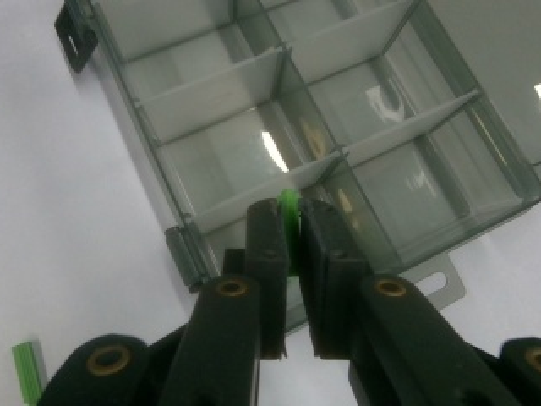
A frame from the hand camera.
<question>Depth estimate for the spot at (506, 327), please. (in centimetres) Digits only.</question>
<answer>17.3</answer>
<question>For this image, determine the depth of the spot at (257, 271). (in centimetres) Digits only.</question>
<answer>7.1</answer>
<question>What's the distance to the spot at (31, 317) from the camera position? (in centimetres) Digits only.</question>
<answer>15.3</answer>
<question>The spot at (66, 383) and the spot at (61, 325): which is further from the camera?</question>
<answer>spot at (61, 325)</answer>
<question>What's the spatial distance between the spot at (460, 71) and the spot at (506, 327)? (in centimetres) Digits only.</question>
<answer>11.7</answer>
